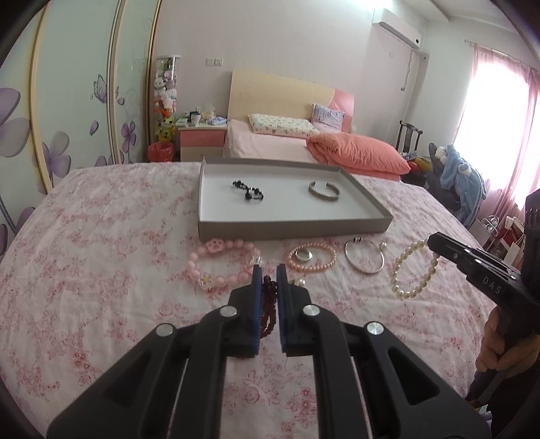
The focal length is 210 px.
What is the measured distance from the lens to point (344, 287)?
233 millimetres

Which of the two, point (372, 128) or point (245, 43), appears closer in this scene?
point (245, 43)

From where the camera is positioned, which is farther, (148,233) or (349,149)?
(349,149)

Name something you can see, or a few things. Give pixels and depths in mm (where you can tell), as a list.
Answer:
- silver cuff (323, 191): 416 mm
- bed (101, 236): 222 mm
- black bead bracelet (248, 190)
- shallow grey tray (293, 224): 269 mm

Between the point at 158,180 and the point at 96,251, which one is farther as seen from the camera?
the point at 158,180

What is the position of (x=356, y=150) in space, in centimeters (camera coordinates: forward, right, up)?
(120.5, 56.2, 44.9)

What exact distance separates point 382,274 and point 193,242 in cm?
26.5

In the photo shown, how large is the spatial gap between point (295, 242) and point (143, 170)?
1.153ft

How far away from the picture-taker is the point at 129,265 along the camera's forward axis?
0.661 ft

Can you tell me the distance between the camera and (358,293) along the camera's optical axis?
228 millimetres

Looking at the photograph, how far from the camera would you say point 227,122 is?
1.894 meters

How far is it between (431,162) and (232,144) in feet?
6.704

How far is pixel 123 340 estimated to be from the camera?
13.3cm

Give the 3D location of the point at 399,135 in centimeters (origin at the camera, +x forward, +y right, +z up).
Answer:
(209.3, 165.0, 107.0)

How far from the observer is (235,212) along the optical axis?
314 mm

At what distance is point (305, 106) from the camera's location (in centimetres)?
203.3

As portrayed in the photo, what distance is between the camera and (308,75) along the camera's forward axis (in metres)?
1.868
